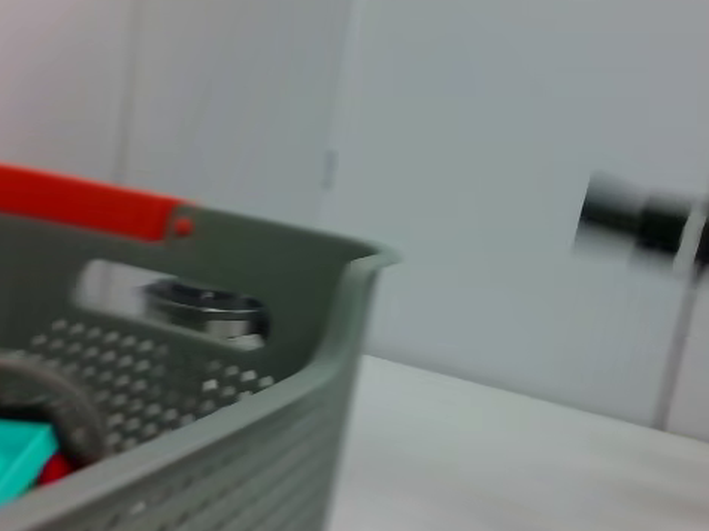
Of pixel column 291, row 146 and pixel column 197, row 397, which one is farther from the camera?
Pixel column 291, row 146
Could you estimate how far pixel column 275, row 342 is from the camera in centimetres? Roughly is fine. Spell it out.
Forty-two centimetres
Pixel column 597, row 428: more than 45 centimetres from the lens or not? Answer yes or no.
Yes
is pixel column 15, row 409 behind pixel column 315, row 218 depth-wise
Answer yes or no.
No
